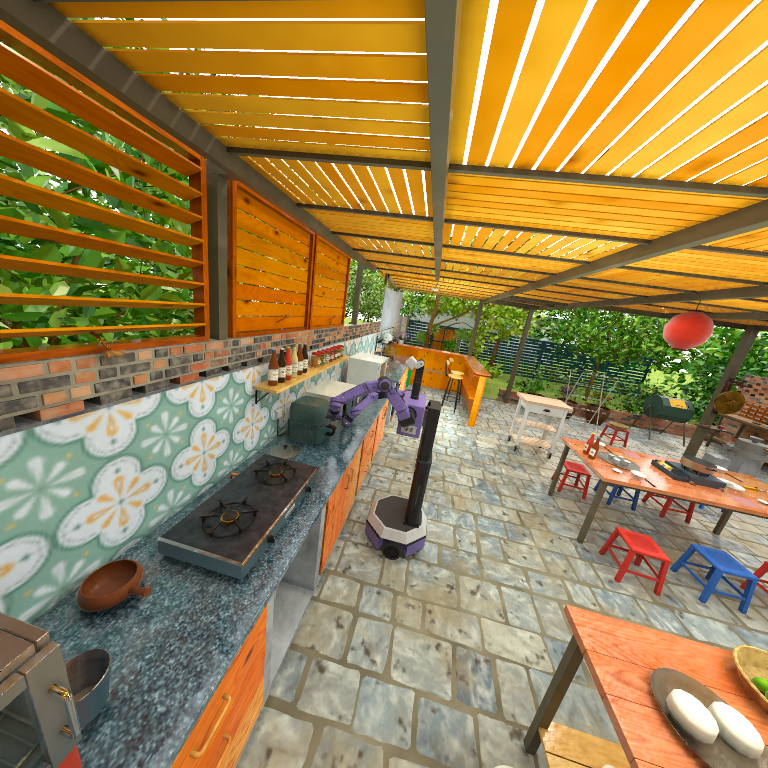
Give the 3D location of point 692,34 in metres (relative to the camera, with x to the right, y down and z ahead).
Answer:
(0.535, -0.606, 0.473)

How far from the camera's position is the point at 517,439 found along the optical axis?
4293mm

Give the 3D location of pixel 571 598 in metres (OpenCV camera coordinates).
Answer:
(1.421, 1.626, 2.069)

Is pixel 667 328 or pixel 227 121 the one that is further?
pixel 667 328

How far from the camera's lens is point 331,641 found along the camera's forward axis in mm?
1582

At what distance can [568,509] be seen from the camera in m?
3.124

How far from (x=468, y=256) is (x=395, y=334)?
240.91 inches

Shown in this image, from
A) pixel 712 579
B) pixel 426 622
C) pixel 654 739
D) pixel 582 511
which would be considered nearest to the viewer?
pixel 654 739

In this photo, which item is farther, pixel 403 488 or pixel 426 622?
pixel 403 488

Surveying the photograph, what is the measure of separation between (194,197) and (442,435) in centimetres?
417.5

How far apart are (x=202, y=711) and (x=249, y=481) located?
33.05 inches

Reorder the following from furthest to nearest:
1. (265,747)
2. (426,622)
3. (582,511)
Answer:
(582,511) > (426,622) > (265,747)

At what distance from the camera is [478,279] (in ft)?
11.669

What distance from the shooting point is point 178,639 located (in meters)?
0.859

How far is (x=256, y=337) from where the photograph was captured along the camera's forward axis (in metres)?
1.706

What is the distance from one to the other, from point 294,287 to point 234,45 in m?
1.514

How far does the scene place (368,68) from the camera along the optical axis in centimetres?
64.2

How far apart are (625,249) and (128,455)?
2656mm

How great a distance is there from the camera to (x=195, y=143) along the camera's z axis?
3.220 ft

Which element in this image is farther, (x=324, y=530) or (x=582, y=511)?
(x=582, y=511)

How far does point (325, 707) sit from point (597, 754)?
1.209m

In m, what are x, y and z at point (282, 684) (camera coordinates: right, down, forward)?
(-0.513, 1.517, 1.378)

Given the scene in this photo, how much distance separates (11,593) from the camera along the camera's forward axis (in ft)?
2.599
